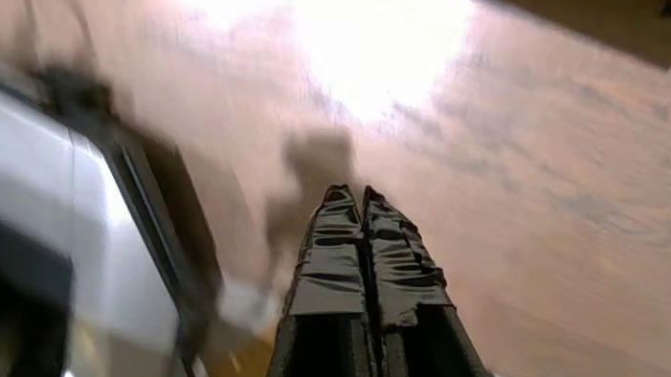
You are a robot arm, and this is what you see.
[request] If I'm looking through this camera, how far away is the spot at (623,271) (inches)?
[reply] Roughly 29 inches from the viewpoint.
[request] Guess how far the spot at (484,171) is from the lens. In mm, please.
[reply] Approximately 726 millimeters.
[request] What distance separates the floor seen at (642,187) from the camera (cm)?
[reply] Around 72 centimeters.
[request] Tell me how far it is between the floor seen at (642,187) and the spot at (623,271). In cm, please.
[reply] My estimate is 10 centimeters.
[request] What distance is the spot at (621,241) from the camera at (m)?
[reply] Its depth is about 0.73 meters.
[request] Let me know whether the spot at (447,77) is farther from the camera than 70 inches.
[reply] nope
